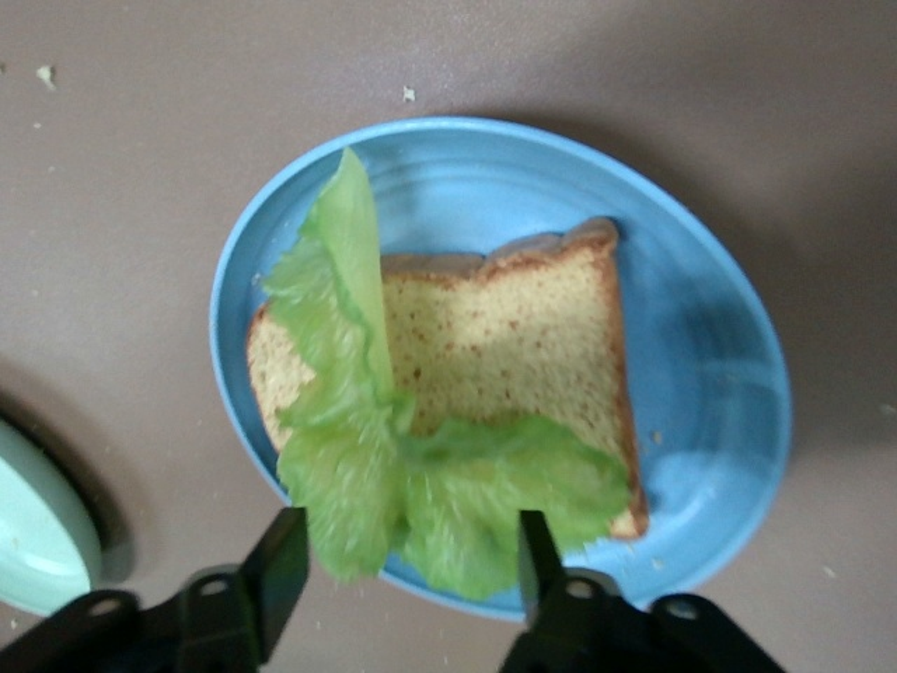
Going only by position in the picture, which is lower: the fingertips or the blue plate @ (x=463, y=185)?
the fingertips
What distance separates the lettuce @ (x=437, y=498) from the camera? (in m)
approx. 0.155 m
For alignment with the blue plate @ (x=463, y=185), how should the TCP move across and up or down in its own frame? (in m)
right by 0.014 m and up by 0.105 m
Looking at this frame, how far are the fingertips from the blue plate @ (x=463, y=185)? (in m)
approx. 0.107 m
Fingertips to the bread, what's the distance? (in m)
approx. 0.066 m
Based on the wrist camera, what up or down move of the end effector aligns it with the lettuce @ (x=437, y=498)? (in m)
up by 0.015 m
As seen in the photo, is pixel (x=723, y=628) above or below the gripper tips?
below
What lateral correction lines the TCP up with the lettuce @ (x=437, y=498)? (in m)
right by 0.007 m
